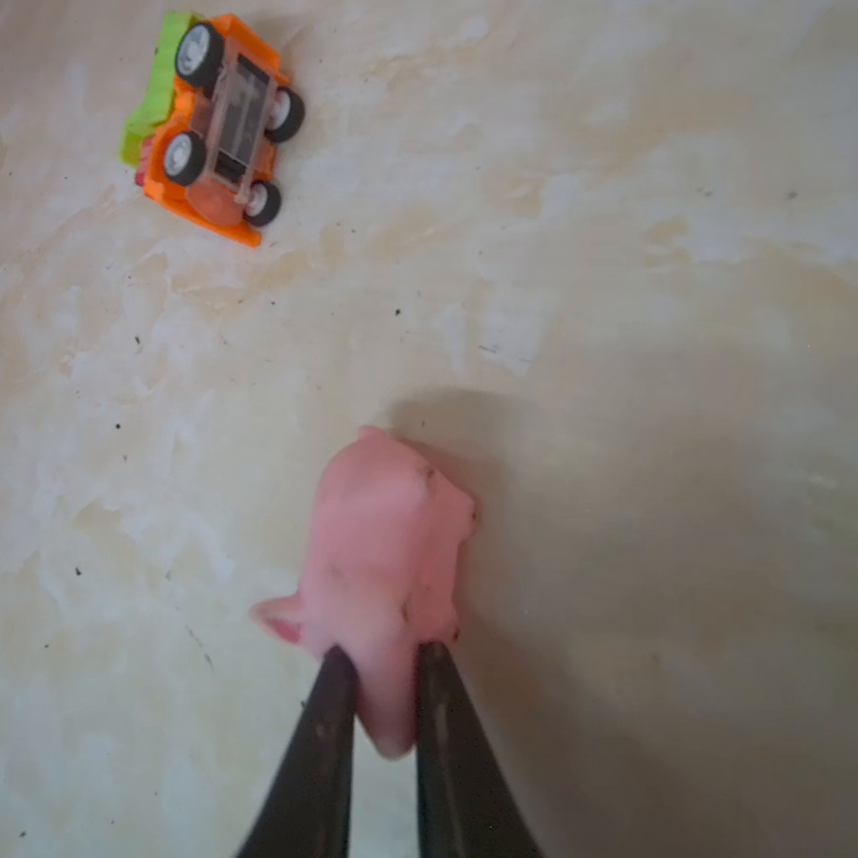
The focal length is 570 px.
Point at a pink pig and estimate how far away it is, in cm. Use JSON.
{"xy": [396, 519], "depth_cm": 9.4}
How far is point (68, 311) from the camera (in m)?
0.185
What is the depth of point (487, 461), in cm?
11.1
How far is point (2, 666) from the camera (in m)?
0.175
